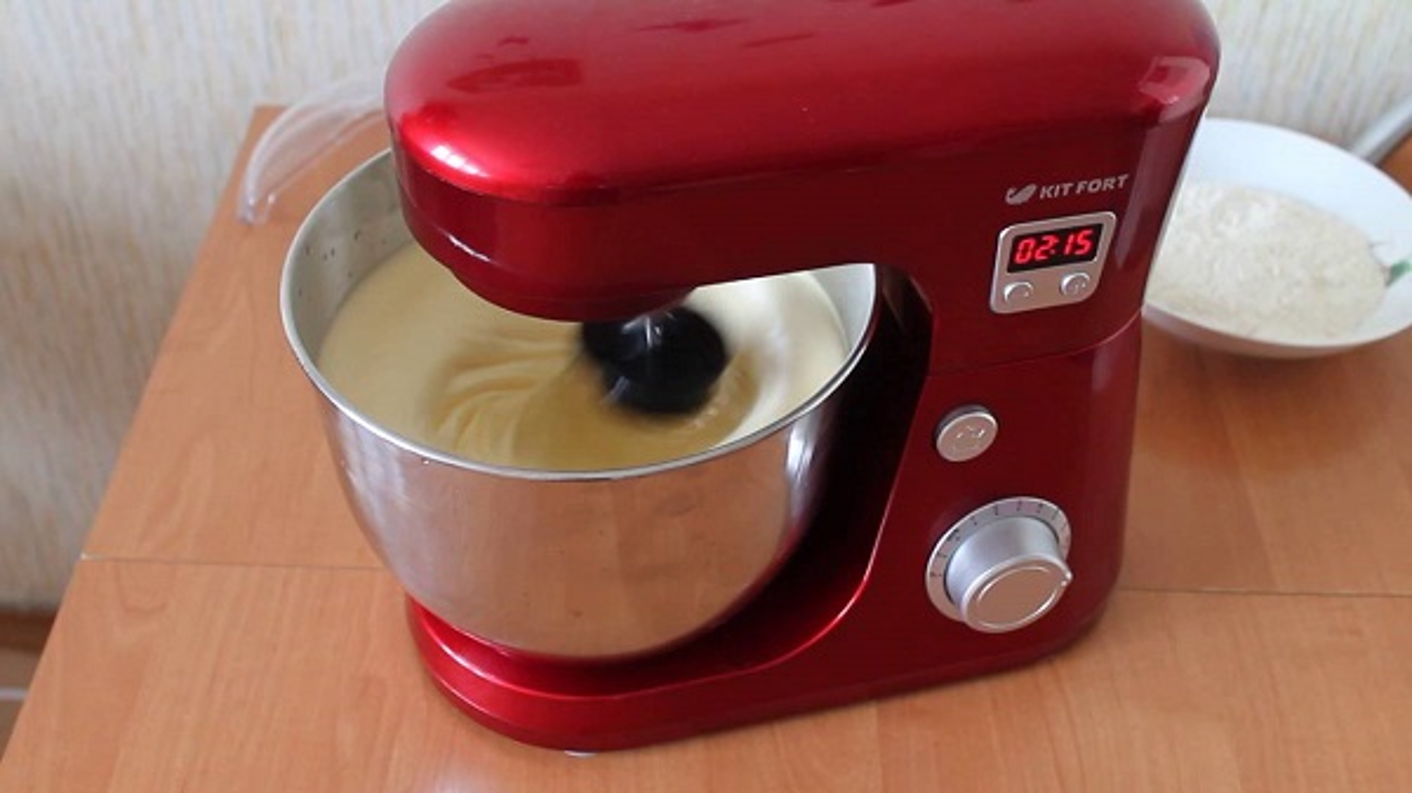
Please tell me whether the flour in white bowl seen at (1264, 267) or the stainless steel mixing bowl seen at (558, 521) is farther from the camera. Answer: flour in white bowl
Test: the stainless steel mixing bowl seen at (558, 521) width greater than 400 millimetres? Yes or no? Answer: no
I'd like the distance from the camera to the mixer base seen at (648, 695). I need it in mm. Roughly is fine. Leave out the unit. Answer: 851
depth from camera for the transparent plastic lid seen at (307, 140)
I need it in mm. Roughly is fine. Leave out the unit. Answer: 1141
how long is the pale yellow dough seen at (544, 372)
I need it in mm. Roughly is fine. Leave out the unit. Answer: 197
